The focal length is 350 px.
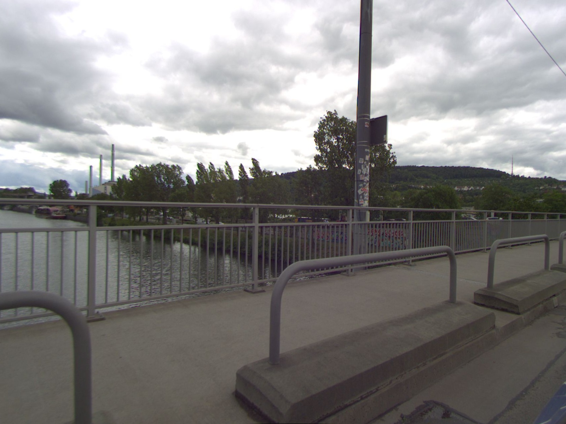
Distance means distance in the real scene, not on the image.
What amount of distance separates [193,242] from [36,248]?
1742 millimetres

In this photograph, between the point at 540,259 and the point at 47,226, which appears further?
the point at 540,259

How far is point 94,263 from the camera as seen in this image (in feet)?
13.2

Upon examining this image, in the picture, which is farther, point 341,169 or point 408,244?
point 341,169

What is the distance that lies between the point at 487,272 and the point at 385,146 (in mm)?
59583

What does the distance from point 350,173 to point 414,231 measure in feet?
178

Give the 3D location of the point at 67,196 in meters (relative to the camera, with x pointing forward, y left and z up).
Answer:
(3.88, 2.33, 0.16)

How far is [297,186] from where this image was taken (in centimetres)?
7273

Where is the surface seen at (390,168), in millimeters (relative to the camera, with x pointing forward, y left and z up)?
(67741, -20996, 8291)

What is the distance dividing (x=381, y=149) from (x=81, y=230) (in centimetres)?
6783

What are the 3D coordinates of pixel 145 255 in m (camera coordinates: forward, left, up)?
(4.29, 1.65, -0.50)

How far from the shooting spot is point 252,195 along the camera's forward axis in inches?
3143

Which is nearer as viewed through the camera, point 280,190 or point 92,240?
point 92,240

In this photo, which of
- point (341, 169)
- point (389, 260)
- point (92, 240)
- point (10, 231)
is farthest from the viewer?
point (341, 169)

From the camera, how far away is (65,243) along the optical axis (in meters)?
3.93

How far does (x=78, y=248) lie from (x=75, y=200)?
1.79 ft

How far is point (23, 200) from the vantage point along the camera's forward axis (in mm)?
3619

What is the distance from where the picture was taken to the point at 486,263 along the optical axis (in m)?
8.53

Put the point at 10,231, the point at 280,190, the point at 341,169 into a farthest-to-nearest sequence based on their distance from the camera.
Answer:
1. the point at 280,190
2. the point at 341,169
3. the point at 10,231

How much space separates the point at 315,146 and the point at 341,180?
9490 mm

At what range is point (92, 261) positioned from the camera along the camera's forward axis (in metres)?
4.06

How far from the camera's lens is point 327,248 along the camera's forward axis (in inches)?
251

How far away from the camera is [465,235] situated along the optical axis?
10.1m
